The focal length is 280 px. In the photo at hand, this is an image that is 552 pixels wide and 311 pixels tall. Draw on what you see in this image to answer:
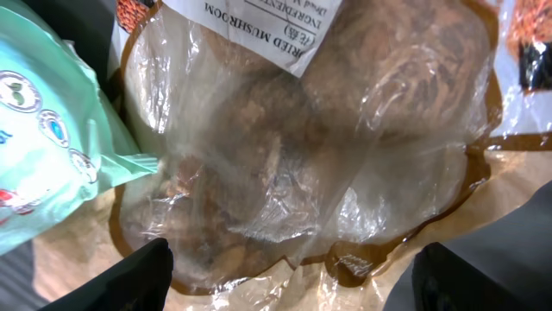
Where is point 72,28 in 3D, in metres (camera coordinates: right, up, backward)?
(-0.081, 0.051, -0.109)

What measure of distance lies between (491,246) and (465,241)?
1.0 cm

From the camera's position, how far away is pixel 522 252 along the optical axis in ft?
0.364

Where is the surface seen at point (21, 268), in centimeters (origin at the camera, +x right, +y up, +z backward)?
(-15.0, -6.5, -16.3)

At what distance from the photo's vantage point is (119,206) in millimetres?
106

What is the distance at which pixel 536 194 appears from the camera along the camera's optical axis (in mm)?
102

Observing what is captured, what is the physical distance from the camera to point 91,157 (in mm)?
88

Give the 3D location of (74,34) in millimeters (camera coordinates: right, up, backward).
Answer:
(-80, 49, -110)

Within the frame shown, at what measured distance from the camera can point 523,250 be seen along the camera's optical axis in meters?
0.111

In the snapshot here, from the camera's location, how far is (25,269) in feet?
0.535

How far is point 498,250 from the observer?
0.113 meters

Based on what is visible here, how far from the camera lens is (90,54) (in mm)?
111

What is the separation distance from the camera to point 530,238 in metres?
0.109
